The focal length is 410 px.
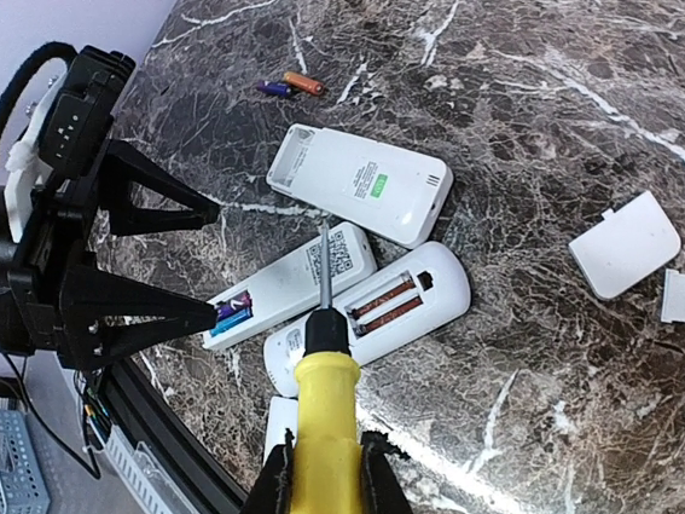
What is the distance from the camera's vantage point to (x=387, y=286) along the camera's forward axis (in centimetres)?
23.2

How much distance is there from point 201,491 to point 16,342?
0.839 feet

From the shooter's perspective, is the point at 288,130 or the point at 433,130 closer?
the point at 433,130

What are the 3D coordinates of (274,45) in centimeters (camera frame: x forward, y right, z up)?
(36.2, -6.4, 20.5)

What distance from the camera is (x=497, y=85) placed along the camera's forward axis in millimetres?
238

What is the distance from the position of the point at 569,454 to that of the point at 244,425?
0.224 meters

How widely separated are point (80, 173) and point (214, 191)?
8.32 inches

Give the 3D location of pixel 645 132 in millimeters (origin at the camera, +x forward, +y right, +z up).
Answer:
(183, 172, 69)

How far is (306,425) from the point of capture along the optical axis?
93 millimetres

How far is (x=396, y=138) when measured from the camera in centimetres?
26.9

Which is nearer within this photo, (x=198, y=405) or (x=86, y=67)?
(x=86, y=67)

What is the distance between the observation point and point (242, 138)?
1.166 feet

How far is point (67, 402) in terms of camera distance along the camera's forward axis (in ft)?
1.495

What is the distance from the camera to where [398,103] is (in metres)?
0.275

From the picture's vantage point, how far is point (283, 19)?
365mm

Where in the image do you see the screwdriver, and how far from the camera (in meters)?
(317, 385), 0.101 meters

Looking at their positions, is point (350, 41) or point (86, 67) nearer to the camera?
point (86, 67)

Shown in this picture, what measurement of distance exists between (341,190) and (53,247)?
17.4 cm
